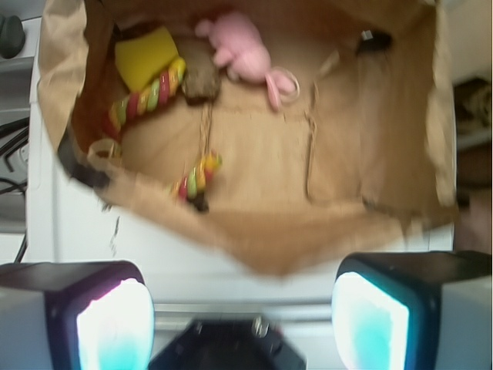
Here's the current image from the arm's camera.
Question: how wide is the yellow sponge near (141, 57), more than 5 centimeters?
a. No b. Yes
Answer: a

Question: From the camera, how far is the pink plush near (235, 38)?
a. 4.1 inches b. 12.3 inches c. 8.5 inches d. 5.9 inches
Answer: c

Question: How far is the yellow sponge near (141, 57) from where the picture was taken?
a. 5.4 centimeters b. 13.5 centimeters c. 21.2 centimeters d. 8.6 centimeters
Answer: c

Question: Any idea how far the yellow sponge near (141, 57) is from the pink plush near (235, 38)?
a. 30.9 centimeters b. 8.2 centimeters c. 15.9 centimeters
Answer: b

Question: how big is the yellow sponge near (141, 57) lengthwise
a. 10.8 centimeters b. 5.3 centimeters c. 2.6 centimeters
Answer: b

